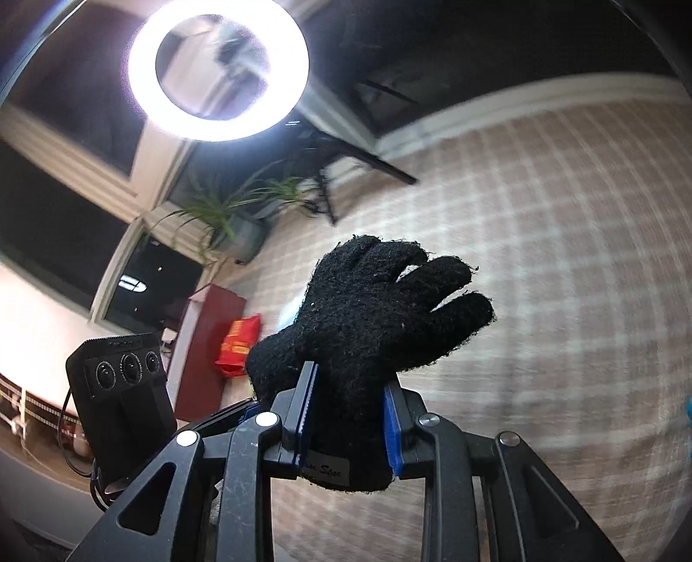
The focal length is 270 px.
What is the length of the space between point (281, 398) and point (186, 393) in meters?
0.491

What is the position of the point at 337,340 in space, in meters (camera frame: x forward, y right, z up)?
(0.115, -0.004, -0.017)

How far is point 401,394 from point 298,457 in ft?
0.147

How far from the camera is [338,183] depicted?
1.780 feet

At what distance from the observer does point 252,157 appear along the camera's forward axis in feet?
1.778

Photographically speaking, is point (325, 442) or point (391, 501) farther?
point (391, 501)

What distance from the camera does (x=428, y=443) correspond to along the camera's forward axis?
0.068 m

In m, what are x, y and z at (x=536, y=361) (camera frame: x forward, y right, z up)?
(0.182, 0.161, -0.052)

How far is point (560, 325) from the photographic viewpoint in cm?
17.7

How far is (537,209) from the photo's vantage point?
8.99 inches

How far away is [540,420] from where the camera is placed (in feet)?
0.520

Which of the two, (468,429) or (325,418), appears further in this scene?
(468,429)

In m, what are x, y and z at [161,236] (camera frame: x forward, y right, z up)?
(0.791, -0.684, 0.235)

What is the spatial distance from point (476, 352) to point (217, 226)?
0.654 m

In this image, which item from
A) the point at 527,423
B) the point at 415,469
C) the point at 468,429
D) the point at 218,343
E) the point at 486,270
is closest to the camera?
the point at 415,469

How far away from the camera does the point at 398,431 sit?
7.1cm

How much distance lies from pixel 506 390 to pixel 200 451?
224 millimetres

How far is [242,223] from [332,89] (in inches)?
15.72

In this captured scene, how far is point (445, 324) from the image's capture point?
11.0cm

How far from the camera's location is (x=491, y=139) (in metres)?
0.307

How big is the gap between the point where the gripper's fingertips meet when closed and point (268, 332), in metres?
0.377

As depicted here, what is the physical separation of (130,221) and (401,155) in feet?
3.049

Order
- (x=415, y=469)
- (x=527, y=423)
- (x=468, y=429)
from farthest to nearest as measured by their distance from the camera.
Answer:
1. (x=468, y=429)
2. (x=527, y=423)
3. (x=415, y=469)

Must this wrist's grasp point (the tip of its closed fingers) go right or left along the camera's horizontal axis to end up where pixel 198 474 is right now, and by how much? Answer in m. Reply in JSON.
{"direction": "left", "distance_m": 0.042}

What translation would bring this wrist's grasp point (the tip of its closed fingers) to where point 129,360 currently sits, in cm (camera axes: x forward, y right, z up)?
(1.0, -15.6, -0.6)

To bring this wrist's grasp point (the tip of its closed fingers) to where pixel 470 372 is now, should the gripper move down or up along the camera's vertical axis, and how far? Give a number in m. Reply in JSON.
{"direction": "down", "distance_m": 0.030}

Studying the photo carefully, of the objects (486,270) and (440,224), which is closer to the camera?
(486,270)
